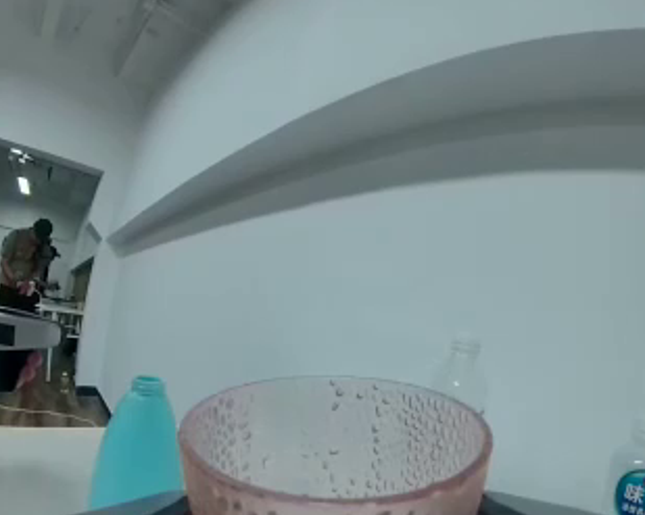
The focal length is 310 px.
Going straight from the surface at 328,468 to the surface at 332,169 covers ninety-one centimetres.
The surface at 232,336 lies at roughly one hundred five centimetres from the camera.
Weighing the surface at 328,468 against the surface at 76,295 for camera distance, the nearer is the surface at 328,468.
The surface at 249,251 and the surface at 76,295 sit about four hundred twenty-eight centimetres from each other.
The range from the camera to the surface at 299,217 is ninety-eight centimetres.
